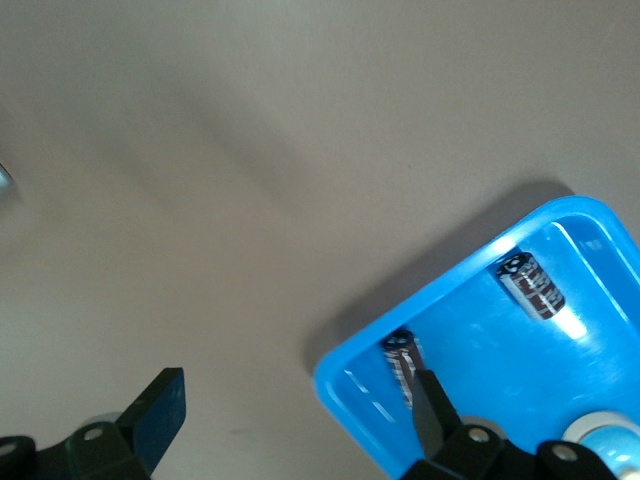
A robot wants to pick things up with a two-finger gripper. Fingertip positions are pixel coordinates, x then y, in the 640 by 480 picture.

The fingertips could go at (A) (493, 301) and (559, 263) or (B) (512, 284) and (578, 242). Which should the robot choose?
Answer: A

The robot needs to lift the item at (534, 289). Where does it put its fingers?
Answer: [[498, 301], [553, 262]]

